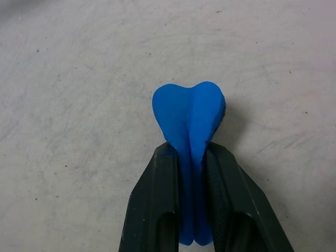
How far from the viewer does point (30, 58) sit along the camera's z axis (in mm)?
158

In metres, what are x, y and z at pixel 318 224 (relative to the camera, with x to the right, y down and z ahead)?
(0.065, 0.042, 0.087)

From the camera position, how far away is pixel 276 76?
115 millimetres

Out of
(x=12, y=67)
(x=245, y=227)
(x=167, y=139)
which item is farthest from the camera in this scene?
(x=12, y=67)

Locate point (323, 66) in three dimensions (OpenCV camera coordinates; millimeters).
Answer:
(86, -32, 112)

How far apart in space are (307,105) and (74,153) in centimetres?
13.4

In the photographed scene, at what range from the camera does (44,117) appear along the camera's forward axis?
139 mm

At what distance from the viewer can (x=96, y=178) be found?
119 millimetres

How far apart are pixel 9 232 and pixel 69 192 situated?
0.139 ft

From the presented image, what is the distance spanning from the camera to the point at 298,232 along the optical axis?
0.087 m

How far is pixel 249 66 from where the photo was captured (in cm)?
12.1

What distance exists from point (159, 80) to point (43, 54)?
0.314 ft

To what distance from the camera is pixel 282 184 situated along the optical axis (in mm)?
95

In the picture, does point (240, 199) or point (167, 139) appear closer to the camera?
point (240, 199)

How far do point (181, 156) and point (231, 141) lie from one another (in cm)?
3.7

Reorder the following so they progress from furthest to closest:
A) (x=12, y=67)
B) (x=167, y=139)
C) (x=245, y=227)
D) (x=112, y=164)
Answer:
1. (x=12, y=67)
2. (x=112, y=164)
3. (x=167, y=139)
4. (x=245, y=227)

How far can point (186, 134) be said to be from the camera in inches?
3.49

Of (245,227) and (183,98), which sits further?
(183,98)

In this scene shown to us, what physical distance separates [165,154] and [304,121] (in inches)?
2.96

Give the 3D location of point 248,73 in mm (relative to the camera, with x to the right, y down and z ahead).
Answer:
(48, -31, 120)

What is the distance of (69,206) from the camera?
0.117 meters

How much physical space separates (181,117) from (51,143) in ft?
0.297

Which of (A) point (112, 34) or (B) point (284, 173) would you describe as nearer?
(B) point (284, 173)
